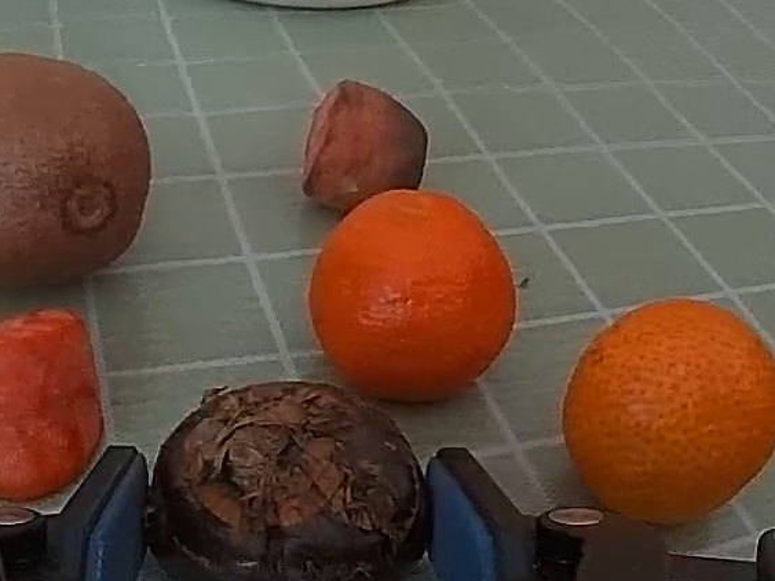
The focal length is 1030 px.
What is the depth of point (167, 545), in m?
0.134
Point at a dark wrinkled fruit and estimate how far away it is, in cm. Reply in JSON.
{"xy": [287, 500], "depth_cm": 13.0}
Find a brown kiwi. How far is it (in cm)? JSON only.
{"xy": [26, 164], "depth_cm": 18.9}
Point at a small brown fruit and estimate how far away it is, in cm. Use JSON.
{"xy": [362, 139], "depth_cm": 22.7}
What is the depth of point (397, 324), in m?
0.178
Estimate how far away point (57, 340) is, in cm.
17.0
